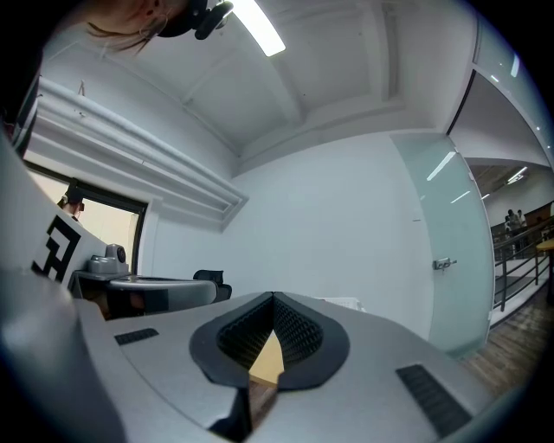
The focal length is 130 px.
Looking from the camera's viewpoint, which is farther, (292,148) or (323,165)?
(292,148)

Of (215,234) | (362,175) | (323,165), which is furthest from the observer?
(215,234)

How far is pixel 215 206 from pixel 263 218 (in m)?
0.792

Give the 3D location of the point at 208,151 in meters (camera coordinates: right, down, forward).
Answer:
(-1.015, -1.120, 1.683)

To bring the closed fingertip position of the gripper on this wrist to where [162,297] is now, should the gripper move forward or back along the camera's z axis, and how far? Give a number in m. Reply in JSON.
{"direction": "back", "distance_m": 0.019}

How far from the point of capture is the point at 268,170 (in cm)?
169.0

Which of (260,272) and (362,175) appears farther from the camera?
(260,272)

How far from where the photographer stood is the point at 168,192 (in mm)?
1221

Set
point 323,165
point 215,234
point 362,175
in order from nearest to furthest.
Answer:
point 362,175 < point 323,165 < point 215,234

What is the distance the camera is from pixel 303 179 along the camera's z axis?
142.7cm

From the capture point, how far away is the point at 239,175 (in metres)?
1.946

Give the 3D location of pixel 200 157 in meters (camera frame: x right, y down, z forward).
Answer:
(-1.057, -0.961, 1.565)

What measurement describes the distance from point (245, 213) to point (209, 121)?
161.6 cm

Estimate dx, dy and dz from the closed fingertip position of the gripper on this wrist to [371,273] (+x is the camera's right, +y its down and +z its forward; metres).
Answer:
(0.834, 0.357, 0.840)

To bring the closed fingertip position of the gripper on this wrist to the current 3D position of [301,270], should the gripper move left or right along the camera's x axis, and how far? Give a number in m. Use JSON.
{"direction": "right", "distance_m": 0.260}

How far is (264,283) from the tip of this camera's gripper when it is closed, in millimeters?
1412

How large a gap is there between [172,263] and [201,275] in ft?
1.218

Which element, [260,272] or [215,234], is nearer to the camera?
[260,272]

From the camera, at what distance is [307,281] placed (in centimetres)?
118.9

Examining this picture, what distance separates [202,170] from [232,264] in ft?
3.869

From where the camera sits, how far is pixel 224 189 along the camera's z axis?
146.4 cm

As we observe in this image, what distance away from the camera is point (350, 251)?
107.5 centimetres

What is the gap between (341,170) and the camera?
1247 mm

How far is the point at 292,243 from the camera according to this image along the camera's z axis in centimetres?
134.0

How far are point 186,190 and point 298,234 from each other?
143.7 cm

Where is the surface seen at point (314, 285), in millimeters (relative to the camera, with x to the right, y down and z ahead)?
(367, 565, 1151)

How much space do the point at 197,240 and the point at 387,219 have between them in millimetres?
2078
